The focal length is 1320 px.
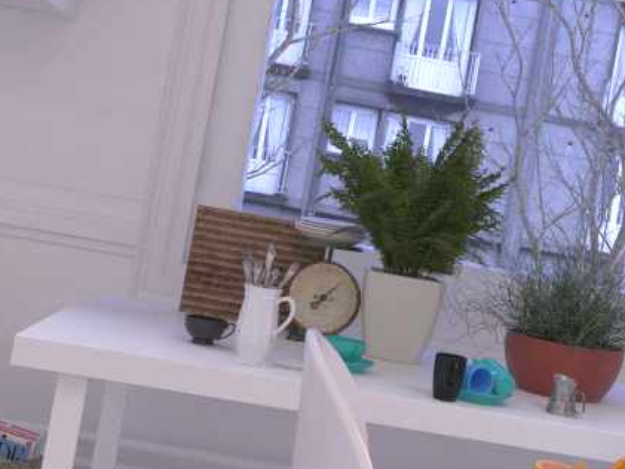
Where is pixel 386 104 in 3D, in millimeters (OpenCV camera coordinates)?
(371, -650, 6547)

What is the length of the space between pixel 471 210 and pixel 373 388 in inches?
20.7

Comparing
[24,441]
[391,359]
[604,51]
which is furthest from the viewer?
[604,51]

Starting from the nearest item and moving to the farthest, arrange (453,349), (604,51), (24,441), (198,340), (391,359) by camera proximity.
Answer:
(198,340) < (391,359) < (24,441) < (453,349) < (604,51)

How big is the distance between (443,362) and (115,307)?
828mm

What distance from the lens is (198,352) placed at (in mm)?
2360

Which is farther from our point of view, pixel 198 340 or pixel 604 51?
pixel 604 51

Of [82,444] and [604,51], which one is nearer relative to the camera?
[82,444]

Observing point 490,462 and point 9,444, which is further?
point 490,462

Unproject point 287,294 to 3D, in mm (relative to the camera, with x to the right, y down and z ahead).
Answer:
(-51, 124, 2772)

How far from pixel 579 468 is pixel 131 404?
2088 mm

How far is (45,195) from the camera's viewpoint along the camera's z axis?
3221mm

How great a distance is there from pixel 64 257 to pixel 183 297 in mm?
443

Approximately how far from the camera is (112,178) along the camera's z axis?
3225mm

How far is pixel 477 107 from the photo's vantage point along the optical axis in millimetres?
6550

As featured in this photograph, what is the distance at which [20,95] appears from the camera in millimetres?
3216

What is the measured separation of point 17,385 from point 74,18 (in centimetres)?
89

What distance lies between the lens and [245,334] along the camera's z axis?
2.36m

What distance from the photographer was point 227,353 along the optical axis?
2400 mm

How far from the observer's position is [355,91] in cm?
655

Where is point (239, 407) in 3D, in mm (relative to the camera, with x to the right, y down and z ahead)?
(-174, 417, 3250)

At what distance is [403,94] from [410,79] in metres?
0.08

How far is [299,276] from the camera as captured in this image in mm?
2785
